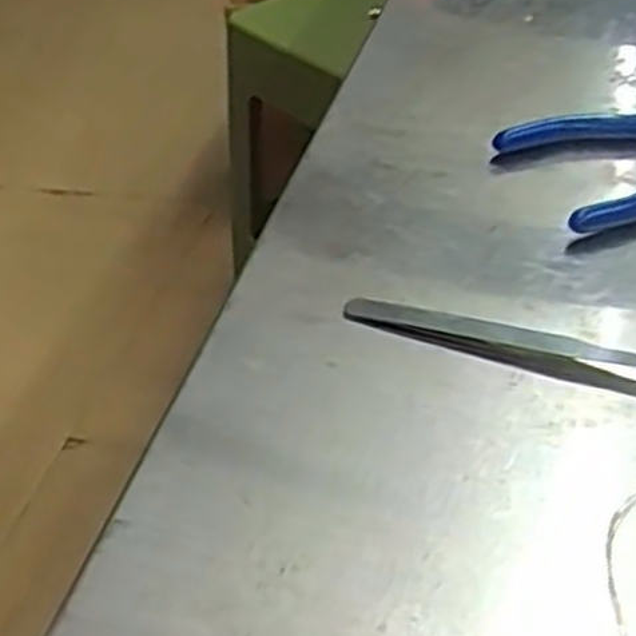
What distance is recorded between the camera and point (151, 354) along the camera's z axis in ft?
4.31

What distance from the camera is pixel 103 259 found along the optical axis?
156.6 cm

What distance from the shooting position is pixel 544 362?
1.063ft

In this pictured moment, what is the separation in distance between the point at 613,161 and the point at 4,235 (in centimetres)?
148.3

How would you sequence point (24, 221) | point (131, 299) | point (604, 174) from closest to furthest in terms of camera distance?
point (604, 174) < point (131, 299) < point (24, 221)

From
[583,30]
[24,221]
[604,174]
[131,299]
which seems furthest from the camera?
[24,221]

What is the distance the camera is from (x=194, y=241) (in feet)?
4.72

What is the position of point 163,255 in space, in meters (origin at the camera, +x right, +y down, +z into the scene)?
(-0.227, -0.091, 1.460)

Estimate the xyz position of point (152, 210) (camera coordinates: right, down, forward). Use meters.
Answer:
(-0.268, -0.175, 1.617)

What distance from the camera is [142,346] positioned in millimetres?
1334

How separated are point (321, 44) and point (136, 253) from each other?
0.58 meters

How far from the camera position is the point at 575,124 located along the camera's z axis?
0.43 m

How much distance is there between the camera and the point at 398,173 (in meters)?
0.42

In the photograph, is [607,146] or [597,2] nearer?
[607,146]

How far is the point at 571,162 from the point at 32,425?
3.513 feet

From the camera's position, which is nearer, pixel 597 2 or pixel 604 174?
pixel 604 174

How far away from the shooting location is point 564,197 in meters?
0.40

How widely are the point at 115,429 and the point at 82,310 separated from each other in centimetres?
29.2

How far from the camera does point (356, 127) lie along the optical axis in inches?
17.89

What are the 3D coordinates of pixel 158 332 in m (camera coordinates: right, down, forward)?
(-0.215, 0.019, 1.334)

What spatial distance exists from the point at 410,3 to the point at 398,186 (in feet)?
0.61

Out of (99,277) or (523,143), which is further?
(99,277)

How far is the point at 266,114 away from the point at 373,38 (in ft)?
2.11
